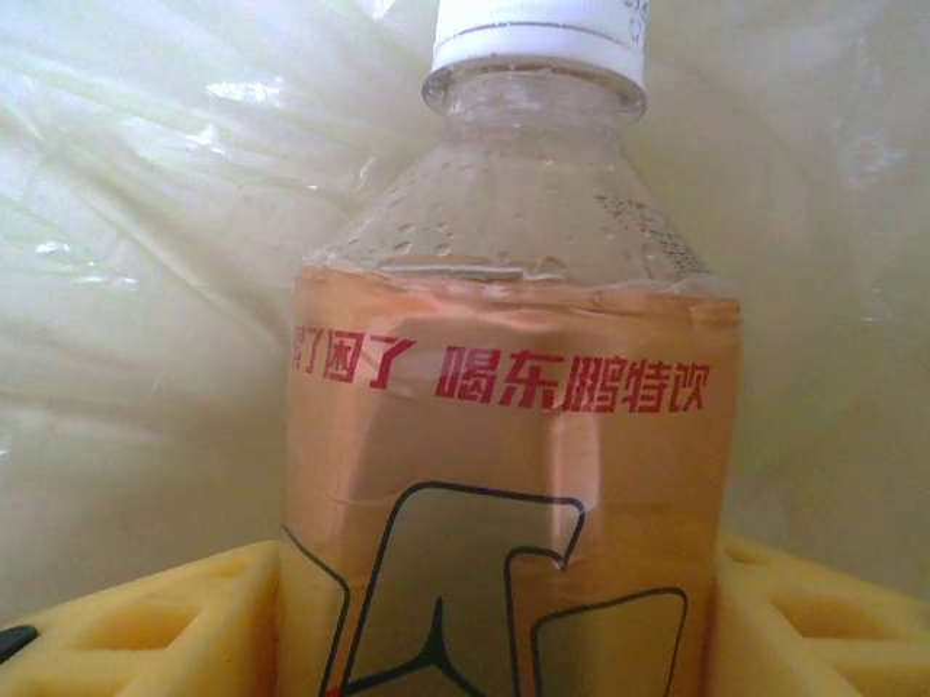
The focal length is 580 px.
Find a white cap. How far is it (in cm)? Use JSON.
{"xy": [596, 32], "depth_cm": 7.5}
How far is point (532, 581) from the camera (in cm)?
6.2
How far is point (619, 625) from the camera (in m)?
0.064
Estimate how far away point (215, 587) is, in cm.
7.3
